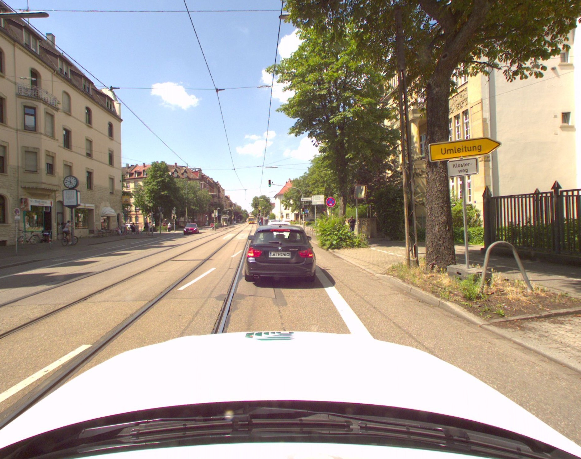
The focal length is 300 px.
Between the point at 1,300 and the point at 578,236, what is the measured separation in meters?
14.0

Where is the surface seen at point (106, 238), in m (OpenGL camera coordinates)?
(-20.25, -0.93, -31.15)

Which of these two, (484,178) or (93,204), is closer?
(484,178)

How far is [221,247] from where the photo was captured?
17300mm

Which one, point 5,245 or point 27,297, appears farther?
point 5,245

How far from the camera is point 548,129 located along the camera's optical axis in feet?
65.4

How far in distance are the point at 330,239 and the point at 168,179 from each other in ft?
161

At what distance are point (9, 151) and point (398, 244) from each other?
2695cm

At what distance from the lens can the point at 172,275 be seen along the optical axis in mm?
8365

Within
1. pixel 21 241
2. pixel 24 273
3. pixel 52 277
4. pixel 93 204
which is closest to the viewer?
pixel 52 277

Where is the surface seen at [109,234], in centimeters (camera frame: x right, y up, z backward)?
(-2209, -53, -3459)

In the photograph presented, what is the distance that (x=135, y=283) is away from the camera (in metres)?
7.35

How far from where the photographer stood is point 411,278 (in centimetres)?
723

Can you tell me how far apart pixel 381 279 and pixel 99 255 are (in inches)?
572

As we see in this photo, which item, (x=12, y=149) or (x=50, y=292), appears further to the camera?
(x=12, y=149)

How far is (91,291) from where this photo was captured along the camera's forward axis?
6577mm

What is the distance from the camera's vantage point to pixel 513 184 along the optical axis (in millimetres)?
19778

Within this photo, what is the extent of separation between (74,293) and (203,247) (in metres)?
11.7

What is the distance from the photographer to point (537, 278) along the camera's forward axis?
7114mm

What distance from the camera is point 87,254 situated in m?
17.0

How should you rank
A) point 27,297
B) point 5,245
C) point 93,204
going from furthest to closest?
1. point 93,204
2. point 5,245
3. point 27,297

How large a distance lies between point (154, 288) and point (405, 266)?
20.5 feet

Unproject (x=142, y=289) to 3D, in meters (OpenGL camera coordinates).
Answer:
(-3.44, -1.35, -6.67)
